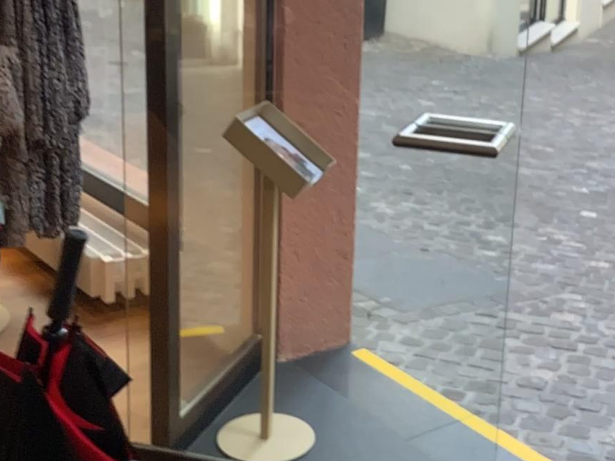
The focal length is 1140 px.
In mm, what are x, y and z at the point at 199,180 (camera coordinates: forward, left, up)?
(3563, 330, 155)

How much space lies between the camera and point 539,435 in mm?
3302

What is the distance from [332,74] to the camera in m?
3.29

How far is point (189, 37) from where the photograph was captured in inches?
137

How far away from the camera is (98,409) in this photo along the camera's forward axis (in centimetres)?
174

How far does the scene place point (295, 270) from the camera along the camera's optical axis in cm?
344

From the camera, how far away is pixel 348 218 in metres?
3.52

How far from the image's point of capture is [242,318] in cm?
356

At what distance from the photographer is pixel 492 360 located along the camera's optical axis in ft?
12.9

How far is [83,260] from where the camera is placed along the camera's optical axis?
12.9 feet
